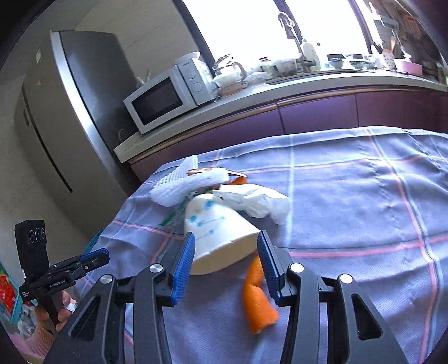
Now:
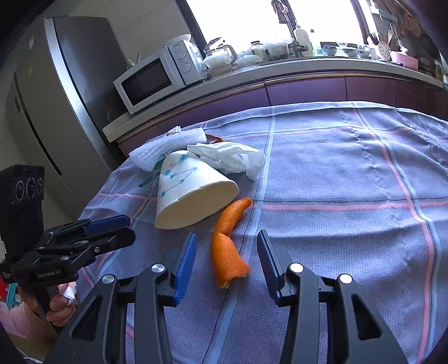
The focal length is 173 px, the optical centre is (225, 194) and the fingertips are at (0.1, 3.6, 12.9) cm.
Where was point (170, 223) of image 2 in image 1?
[200, 271]
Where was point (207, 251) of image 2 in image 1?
[237, 297]
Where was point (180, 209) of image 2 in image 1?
[211, 261]
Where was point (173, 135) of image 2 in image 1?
[195, 176]
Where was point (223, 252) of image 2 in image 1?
[255, 303]
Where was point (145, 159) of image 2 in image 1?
[166, 198]
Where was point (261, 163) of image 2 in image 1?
[287, 209]
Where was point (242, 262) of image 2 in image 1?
[272, 310]
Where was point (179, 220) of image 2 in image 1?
[210, 269]
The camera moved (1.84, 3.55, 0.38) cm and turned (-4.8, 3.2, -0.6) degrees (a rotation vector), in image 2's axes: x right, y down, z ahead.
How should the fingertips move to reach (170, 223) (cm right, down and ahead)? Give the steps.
Same point in image 1: (200, 271)
Lens distortion: too large to triangulate
Estimated depth ≈ 16.2 cm
Right of the camera ≈ -5.4 cm
Down from the camera ≈ 2.9 cm
From the fingertips = (right, down, depth) − fingertips = (-5.4, 2.9, 16.2) − (0.1, 3.6, 12.9) = (-5.5, -0.7, 3.3) cm
Would the fingertips close on that exact spot? no
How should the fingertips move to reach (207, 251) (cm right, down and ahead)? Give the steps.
Same point in image 1: (237, 297)
Lens distortion: too large to triangulate
Estimated depth ≈ 14.7 cm
Right of the camera ≈ -1.6 cm
Down from the camera ≈ 5.1 cm
From the fingertips = (right, down, depth) − fingertips = (-1.6, 5.1, 14.7) − (0.1, 3.6, 12.9) = (-1.7, 1.5, 1.8) cm
Would the fingertips close on that exact spot? no
